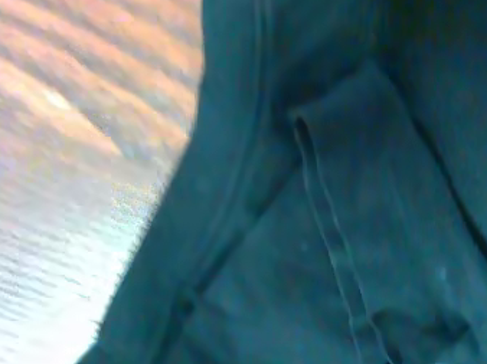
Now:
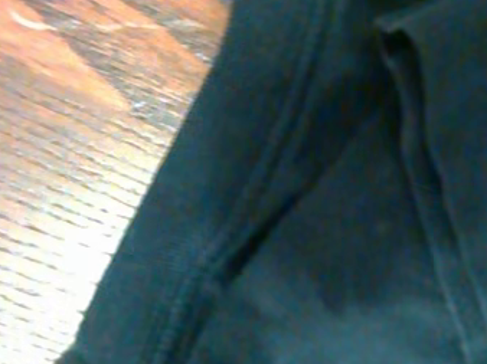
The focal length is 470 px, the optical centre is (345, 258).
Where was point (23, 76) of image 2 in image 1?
[53, 137]
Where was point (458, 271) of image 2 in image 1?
[356, 259]
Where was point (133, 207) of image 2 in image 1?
[125, 222]
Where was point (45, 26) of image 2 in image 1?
[69, 107]
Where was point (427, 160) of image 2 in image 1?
[326, 182]
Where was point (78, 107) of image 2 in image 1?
[89, 155]
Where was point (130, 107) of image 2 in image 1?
[123, 154]
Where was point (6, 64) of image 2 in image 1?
[42, 129]
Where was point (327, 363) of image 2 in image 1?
[266, 331]
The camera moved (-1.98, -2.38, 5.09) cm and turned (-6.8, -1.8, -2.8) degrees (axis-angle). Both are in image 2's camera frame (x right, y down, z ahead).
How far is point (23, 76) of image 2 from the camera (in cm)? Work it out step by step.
In image 1: (53, 137)
Lens distortion: small
Without the rotation = (53, 137) rotated by (6.8, 1.8, 2.8) degrees = (70, 64)
Shift in x = 70 − 23 = 47 px
Pixels from centre = 70 − 345 = -275 px
Depth = (focal length × move right − pixels from centre × move ahead) ÷ shift = (470 × (-1.98) − (-275) × 5.09) ÷ 47 = (-930.6 − (-1399.75)) ÷ 47 = 469.15 ÷ 47 = 10.0 cm
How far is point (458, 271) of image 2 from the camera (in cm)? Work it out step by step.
In image 1: (356, 259)
Lens distortion: small
Without the rotation = (356, 259) rotated by (6.8, 1.8, 2.8) degrees = (372, 204)
Shift in x = 372 − 458 = -86 px
Pixels from centre = 372 − 345 = 27 px
Depth = (focal length × move right − pixels from centre × move ahead) ÷ shift = (470 × (-1.98) − 27 × 5.09) ÷ (-86) = (-930.6 − 137.43) ÷ (-86) = -1068.03 ÷ (-86) = 12.4 cm
